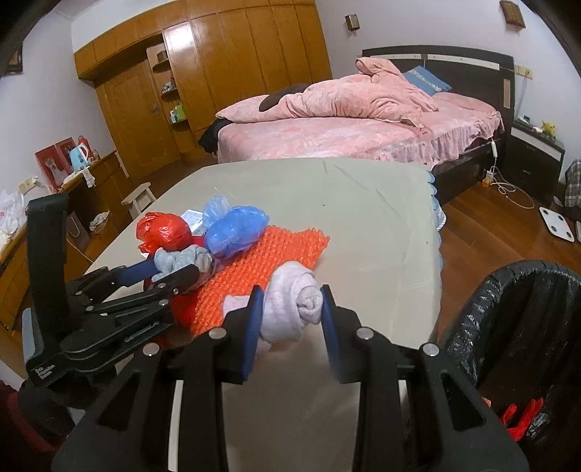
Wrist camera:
camera to the point at (135, 318) distance pls
Use millimeters. Roughly is fine. Answer in JSON.
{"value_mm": 105}
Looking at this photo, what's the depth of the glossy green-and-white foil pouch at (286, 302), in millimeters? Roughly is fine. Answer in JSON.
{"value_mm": null}
Need depth of the wooden wardrobe at (217, 73) from the camera. Use millimeters. Roughly is fine. Answer in JSON.
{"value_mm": 2220}
